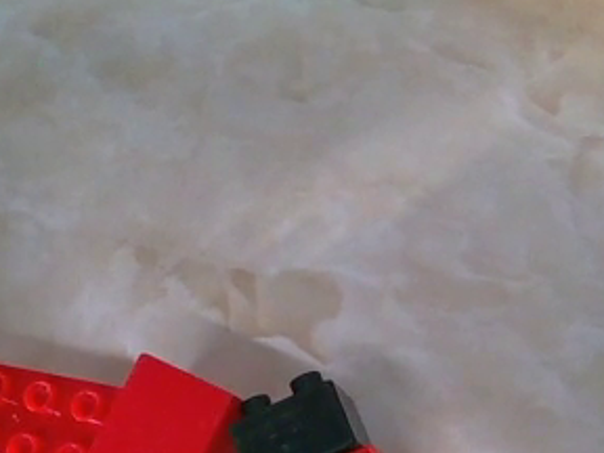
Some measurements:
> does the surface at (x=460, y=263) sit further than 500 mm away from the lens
nope
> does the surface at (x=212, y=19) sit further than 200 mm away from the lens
yep
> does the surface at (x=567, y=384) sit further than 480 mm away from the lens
nope
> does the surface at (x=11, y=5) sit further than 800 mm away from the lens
nope
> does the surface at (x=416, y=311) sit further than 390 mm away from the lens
nope
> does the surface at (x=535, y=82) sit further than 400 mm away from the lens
nope
